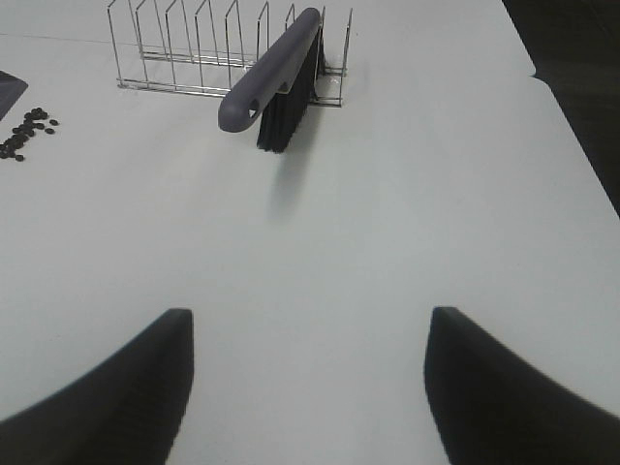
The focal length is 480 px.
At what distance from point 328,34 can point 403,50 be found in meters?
0.125

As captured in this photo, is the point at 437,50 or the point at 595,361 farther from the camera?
the point at 437,50

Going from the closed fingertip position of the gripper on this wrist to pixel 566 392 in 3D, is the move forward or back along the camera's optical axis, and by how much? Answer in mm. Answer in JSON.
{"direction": "back", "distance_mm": 38}

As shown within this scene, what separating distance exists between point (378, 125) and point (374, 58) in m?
0.175

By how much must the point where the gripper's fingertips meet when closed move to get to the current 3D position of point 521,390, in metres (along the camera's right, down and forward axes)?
(0.035, -0.002, -0.039)

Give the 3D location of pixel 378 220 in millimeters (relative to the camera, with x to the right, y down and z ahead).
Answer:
(71, 5, 506)

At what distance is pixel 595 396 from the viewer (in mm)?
385

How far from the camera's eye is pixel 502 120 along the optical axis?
0.646m

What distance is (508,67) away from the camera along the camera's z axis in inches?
29.34

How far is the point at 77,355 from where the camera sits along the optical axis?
38.7cm

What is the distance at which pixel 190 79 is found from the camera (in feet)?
2.225

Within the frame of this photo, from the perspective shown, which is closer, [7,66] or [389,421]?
[389,421]

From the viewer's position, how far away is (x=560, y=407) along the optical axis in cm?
7.7

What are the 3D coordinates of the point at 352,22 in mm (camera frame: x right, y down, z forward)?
(71, -328, 828)

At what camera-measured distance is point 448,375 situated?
10.6 centimetres

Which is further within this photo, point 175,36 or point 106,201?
point 175,36

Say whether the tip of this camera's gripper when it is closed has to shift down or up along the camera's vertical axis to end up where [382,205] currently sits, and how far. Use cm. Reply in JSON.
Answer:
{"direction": "up", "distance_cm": 4.2}

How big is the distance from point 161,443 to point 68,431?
1.31 inches

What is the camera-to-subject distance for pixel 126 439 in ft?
0.251

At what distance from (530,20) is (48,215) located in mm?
2915

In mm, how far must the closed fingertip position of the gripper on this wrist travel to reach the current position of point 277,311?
309

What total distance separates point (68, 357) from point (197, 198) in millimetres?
198

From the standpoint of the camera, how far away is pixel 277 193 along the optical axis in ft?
1.732

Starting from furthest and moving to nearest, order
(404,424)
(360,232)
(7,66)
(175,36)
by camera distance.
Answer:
1. (175,36)
2. (7,66)
3. (360,232)
4. (404,424)

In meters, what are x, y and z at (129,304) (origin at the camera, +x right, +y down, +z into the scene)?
(-0.156, 0.077, 0.422)

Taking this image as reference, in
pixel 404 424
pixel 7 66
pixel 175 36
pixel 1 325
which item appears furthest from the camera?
pixel 175 36

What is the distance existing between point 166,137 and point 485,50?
521 mm
